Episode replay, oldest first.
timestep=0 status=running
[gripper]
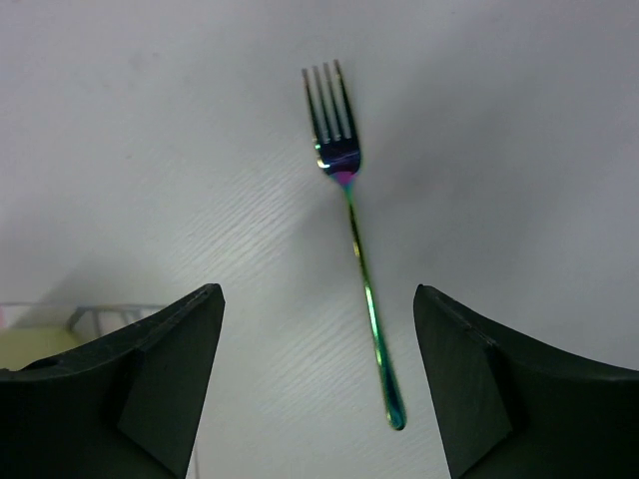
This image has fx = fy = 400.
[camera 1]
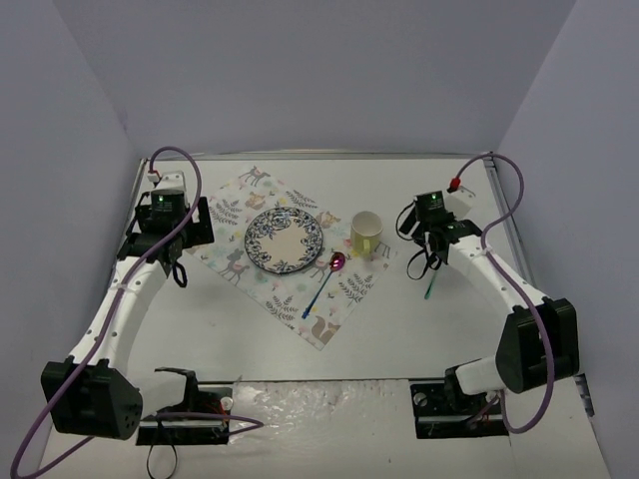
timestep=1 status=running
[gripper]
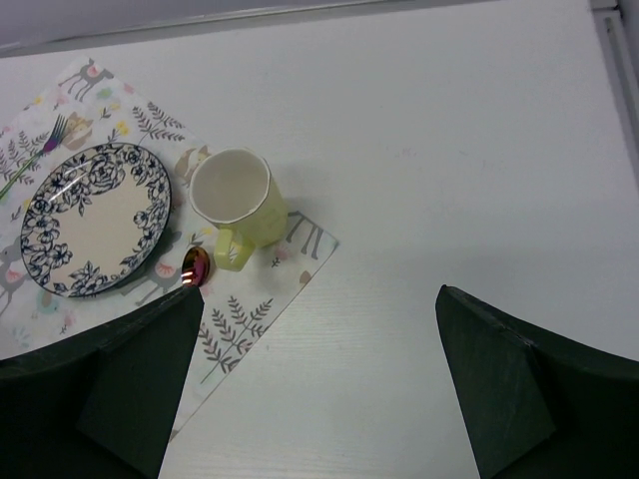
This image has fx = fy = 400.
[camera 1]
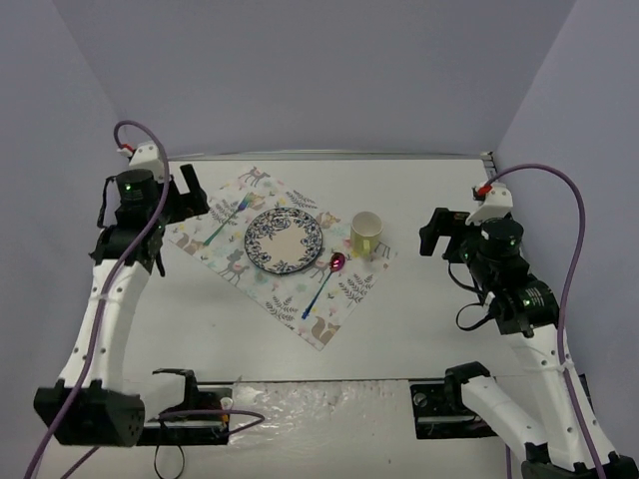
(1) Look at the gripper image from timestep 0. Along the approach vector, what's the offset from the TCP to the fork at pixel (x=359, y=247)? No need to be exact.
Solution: 6 centimetres
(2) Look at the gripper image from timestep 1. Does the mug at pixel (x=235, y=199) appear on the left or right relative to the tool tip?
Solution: left
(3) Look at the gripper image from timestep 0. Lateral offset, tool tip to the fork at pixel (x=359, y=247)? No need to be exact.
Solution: 2 centimetres right
